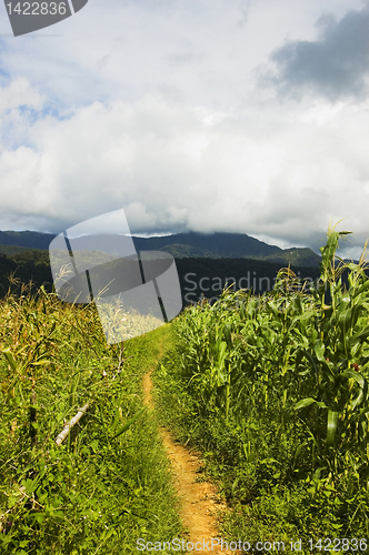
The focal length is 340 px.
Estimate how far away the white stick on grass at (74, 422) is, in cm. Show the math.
Edge pixels: (87, 403), (56, 444)
True span ≈ 44.0 cm
Apparent span = √((87 − 56)² + (444 − 403)²) = 51 px
Depth = focal length × true span / apparent span = 340 × 44.0 / 51 = 293.3 cm
